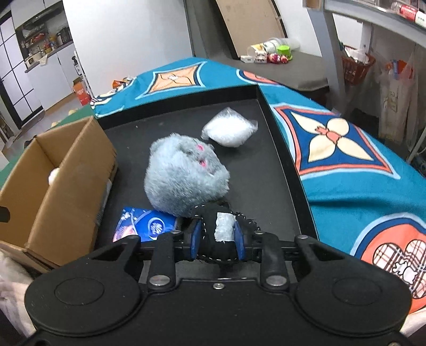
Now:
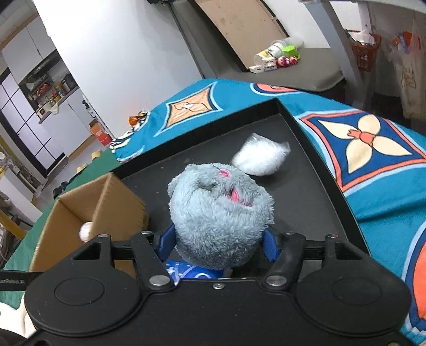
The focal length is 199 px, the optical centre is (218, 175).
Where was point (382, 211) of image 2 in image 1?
[333, 199]
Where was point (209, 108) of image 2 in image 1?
[193, 83]
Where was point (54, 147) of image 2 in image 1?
[33, 99]
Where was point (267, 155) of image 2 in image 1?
[235, 128]
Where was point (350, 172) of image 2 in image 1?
[310, 160]
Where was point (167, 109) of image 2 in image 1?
[153, 77]
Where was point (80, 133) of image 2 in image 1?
[61, 89]
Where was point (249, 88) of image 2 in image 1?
[235, 73]
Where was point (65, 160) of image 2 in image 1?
[42, 114]
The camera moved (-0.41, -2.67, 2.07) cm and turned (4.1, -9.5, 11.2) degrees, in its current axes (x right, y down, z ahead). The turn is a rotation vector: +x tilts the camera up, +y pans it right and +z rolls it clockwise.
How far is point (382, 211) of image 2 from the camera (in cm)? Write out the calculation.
Same point in image 1: (333, 199)
Lens distortion: too large to triangulate
Depth ≈ 15.7 cm
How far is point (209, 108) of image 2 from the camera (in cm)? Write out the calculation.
Same point in image 1: (193, 83)
Lens distortion: too large to triangulate
Depth ≈ 46.4 cm
